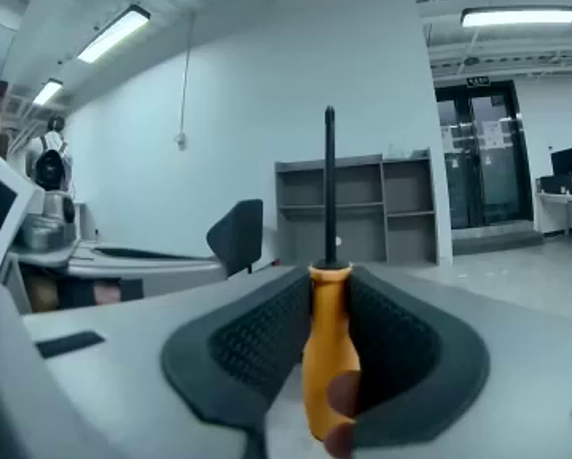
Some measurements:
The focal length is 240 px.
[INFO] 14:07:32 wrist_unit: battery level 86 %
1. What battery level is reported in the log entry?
The reported battery level is 86 %.
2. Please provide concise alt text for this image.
A gripper holding a screwdriver upright in a bright indoor workspace.
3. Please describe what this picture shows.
A gripper with dark, textured jaws holds a screwdriver with a yellow-orange handle upright in a room with white walls, grey shelving and a dark-framed door.
4. Estimate the distance between the camera and pixel column 386, row 239. (in meters)
1.2
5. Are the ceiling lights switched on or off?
Switched on
